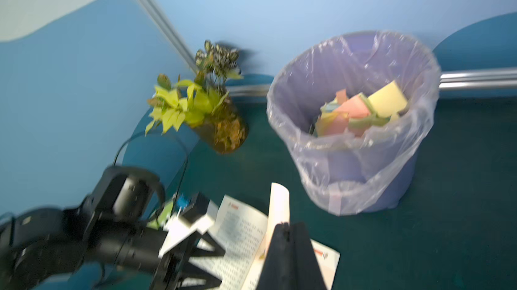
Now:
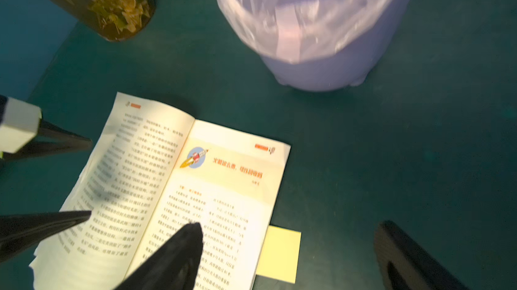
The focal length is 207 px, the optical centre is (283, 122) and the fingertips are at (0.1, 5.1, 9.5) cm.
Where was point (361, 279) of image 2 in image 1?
out of view
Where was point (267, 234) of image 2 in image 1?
out of view
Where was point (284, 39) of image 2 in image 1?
[332, 198]
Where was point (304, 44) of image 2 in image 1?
[342, 203]
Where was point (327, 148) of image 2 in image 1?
[369, 260]
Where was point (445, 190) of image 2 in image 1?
out of view
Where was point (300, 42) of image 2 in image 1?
[341, 201]
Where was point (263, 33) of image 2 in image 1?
[321, 195]
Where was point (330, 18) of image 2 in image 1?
[355, 192]
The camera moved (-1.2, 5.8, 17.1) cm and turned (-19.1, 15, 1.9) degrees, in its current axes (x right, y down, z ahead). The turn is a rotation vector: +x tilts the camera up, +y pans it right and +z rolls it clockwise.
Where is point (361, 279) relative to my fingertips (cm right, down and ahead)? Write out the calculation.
Same point in image 1: out of view, so can't triangulate
Estimated depth: about 24.3 cm
Right of the camera: about 9.2 cm
Down from the camera: about 17.2 cm
Offset = (right, down, depth) - fingertips = (9.2, 17.2, 24.3) - (0.1, 5.1, 9.5) = (9.1, 12.1, 14.8) cm
Would closing now pinch that exact spot? no
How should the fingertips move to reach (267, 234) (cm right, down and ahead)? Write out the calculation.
Same point in image 1: out of view, so can't triangulate
Estimated depth: about 27.6 cm
Right of the camera: about -2.2 cm
Down from the camera: about 13.9 cm
Offset = (right, down, depth) - fingertips = (-2.2, 13.9, 27.6) - (0.1, 5.1, 9.5) = (-2.3, 8.8, 18.1) cm
Would closing now pinch that exact spot? no
